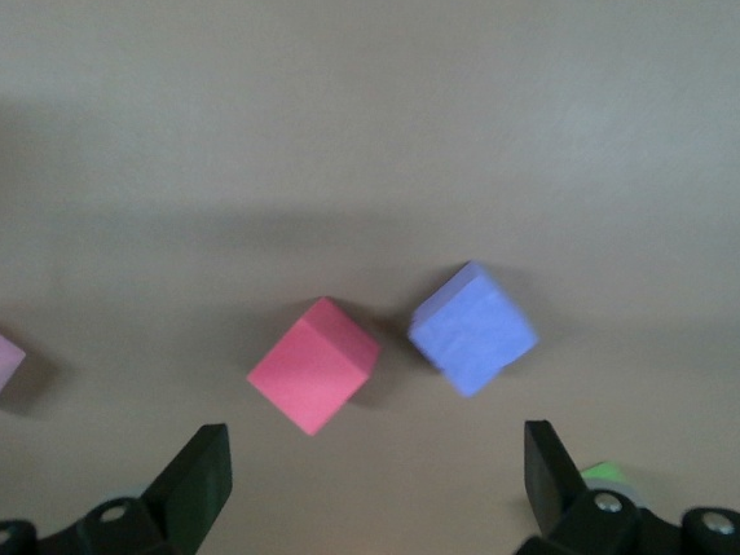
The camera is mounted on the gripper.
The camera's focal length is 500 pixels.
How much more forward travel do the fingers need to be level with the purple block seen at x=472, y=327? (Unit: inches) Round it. 6in
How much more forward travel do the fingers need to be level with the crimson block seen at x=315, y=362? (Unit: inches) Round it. 6in
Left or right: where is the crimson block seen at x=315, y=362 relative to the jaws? left
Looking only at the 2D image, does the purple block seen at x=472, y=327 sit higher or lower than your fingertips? higher
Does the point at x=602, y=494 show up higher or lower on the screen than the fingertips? lower
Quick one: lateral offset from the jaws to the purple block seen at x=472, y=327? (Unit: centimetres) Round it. right: 5cm
